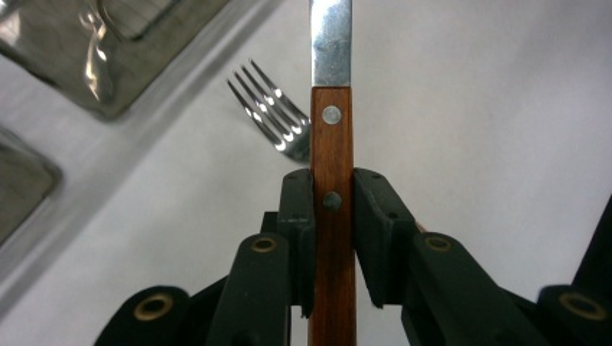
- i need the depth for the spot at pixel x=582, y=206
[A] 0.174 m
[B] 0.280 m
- A
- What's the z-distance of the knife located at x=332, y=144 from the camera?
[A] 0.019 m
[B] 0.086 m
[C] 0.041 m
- B
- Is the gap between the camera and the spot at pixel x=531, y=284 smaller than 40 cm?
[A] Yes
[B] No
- A
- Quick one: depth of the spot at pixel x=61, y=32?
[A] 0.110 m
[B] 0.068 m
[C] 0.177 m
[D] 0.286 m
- A
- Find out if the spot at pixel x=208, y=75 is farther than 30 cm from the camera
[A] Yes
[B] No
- B
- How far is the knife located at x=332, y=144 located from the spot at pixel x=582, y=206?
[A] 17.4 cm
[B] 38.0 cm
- A
